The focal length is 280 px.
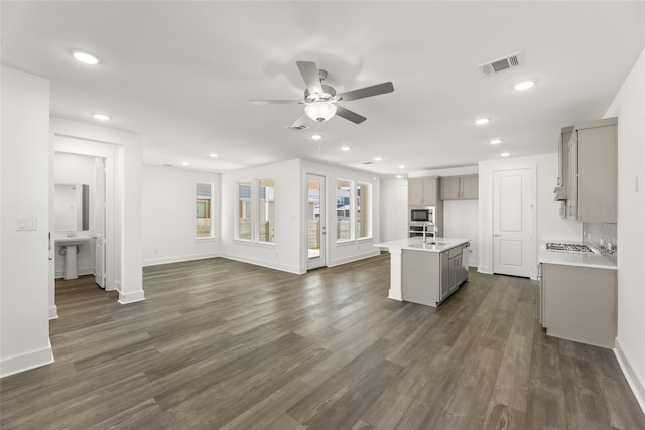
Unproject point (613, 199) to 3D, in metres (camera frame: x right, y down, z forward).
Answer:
(2.85, -0.15, 2.71)

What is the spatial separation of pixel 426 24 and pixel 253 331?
3.33 meters

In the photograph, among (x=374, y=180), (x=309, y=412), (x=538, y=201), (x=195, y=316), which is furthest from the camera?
(x=374, y=180)

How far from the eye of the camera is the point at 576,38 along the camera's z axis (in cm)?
192

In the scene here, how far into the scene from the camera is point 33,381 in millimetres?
2291

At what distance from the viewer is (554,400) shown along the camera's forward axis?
2061 millimetres

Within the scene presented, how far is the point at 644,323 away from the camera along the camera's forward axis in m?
2.04

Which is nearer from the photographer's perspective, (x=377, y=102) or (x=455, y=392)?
(x=455, y=392)

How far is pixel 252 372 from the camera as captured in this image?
2.43 m

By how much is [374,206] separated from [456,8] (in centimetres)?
716

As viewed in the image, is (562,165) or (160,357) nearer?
(160,357)

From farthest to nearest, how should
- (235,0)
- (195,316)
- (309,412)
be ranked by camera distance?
(195,316) → (309,412) → (235,0)

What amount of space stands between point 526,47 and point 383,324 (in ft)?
9.99

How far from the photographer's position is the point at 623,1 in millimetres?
1593

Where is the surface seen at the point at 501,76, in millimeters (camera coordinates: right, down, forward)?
(1584, -1232, 2451)

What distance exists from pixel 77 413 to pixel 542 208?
739 cm

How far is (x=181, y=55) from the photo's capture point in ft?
7.05

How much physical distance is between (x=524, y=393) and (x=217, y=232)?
8.11 meters

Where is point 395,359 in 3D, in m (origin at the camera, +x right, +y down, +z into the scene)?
(0.70, 1.38, 2.64)

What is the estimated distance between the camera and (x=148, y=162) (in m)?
6.78

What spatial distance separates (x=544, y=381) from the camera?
230 centimetres

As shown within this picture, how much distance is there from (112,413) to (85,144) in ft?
12.8

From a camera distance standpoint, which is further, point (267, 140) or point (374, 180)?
point (374, 180)
